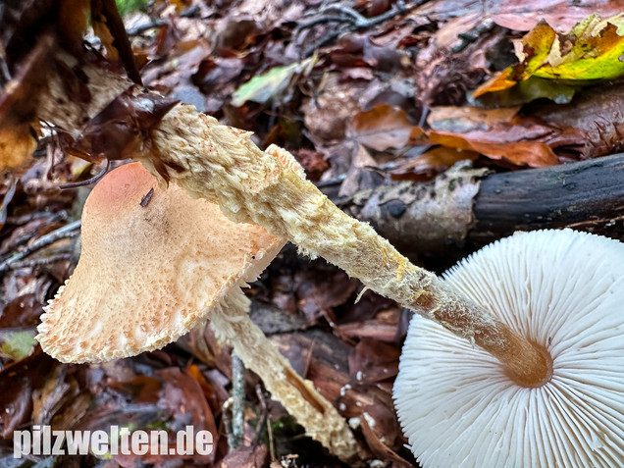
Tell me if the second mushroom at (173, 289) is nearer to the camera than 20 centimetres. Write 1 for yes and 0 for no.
1
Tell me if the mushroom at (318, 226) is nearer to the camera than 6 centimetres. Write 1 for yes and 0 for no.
0
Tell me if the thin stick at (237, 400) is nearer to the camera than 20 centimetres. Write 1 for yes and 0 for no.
1
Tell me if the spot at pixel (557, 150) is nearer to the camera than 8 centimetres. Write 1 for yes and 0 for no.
0
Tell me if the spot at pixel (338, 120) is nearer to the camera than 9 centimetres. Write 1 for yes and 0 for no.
0
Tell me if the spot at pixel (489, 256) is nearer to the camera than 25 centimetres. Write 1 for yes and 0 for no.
1
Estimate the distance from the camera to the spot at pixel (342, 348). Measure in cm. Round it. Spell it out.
Fifteen centimetres
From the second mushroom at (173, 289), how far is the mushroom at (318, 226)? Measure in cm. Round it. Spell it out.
Three centimetres
